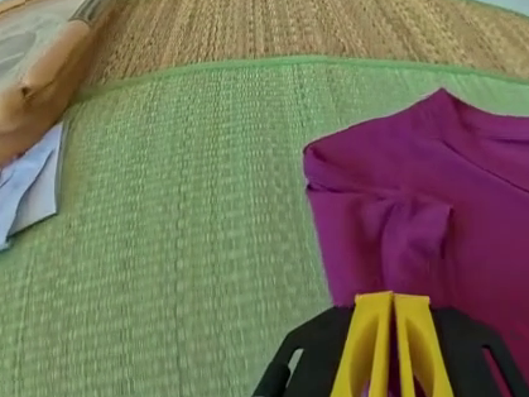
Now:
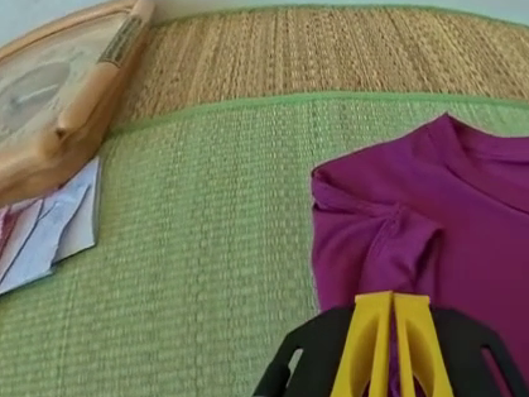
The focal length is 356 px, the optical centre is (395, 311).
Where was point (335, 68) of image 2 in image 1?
[318, 35]
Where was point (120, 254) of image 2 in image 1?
[85, 221]
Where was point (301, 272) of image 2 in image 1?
[295, 234]
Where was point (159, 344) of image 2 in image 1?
[133, 320]
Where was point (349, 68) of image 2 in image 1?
[332, 36]
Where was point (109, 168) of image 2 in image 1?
[74, 132]
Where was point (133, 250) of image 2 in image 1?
[100, 217]
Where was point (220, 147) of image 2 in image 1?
[198, 107]
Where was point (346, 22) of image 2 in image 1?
out of view
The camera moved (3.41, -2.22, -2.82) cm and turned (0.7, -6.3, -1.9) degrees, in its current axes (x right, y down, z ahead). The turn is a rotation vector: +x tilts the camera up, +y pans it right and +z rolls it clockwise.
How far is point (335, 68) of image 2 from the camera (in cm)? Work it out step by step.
Same point in image 1: (318, 35)
Lens distortion: too large to triangulate
Depth by eye ≈ 39.1 cm
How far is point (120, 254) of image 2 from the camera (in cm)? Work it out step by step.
Same point in image 1: (85, 221)
Lens distortion: too large to triangulate
Depth by eye ≈ 25.6 cm
